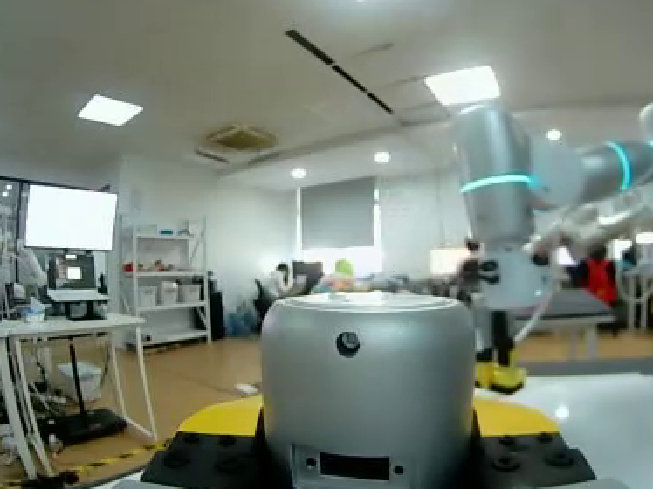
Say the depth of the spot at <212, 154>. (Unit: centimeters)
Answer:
Roughly 482 cm.
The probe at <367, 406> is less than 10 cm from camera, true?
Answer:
Yes.
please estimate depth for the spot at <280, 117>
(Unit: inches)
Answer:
It's roughly 152 in from the lens.
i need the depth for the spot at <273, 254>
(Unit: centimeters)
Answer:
Maybe 624 cm.
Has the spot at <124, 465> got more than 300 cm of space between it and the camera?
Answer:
No.
